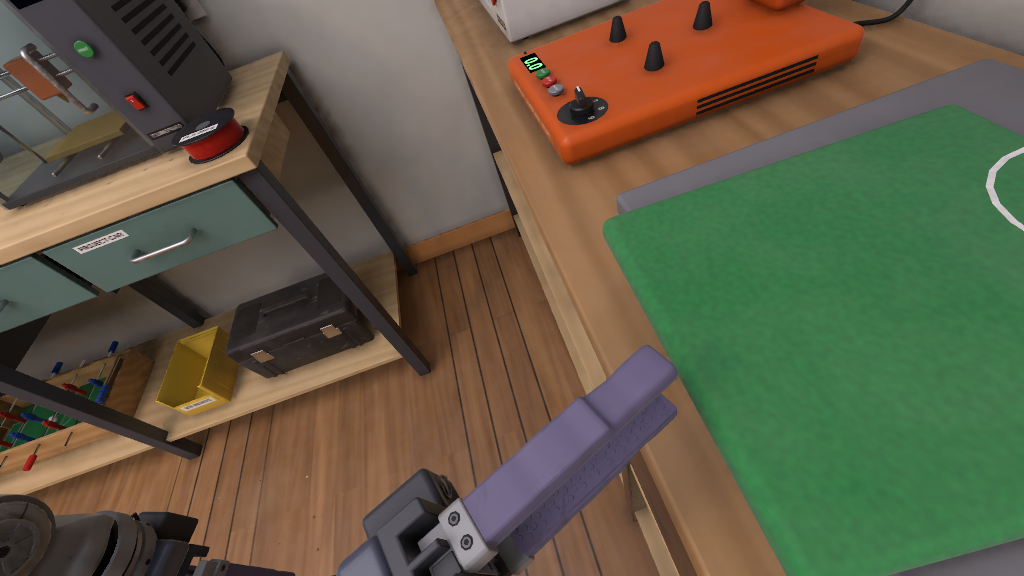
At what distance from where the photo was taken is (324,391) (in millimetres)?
1444

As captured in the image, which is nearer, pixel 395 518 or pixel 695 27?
pixel 395 518

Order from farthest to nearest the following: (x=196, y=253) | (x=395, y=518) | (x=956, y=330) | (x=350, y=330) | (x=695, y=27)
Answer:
(x=350, y=330)
(x=196, y=253)
(x=695, y=27)
(x=956, y=330)
(x=395, y=518)

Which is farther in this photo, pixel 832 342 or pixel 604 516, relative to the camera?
pixel 604 516

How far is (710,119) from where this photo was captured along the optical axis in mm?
480

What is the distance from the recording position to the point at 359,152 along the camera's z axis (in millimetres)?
1347

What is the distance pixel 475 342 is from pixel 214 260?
1002mm

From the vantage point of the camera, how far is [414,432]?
1.263m

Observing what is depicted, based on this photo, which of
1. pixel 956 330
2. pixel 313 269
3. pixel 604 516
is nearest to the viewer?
pixel 956 330

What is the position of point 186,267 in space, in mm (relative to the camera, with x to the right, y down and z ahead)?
(-1177, -74, 1494)

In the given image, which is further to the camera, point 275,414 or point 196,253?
point 275,414

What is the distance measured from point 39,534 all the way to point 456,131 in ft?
4.293

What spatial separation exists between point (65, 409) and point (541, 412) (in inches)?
49.84

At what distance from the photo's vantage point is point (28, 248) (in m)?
0.749

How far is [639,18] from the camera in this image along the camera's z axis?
60.1 cm

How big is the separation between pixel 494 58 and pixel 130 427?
1.446 m

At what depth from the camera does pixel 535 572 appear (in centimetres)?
96.7

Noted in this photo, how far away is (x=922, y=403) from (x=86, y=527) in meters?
0.506

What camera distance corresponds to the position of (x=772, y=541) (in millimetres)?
164

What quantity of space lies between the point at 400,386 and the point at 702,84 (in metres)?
1.223

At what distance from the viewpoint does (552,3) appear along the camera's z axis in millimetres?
717

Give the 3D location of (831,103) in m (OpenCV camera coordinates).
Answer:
(0.345, -0.199, 0.445)

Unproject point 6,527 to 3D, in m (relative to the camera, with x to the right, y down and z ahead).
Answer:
(-0.307, 0.145, 0.251)
